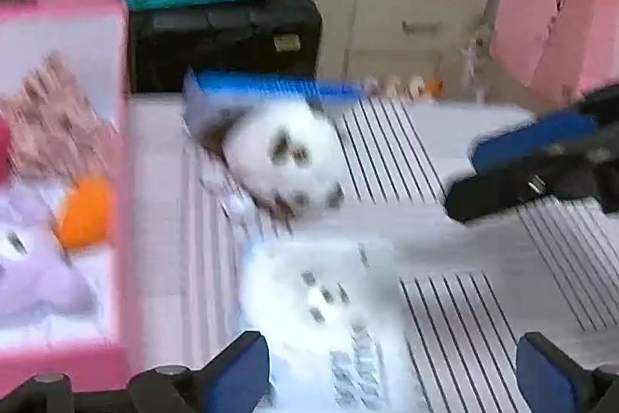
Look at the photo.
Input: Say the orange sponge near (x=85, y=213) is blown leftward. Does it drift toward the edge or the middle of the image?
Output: the edge
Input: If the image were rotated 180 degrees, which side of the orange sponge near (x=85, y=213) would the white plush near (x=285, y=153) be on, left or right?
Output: left
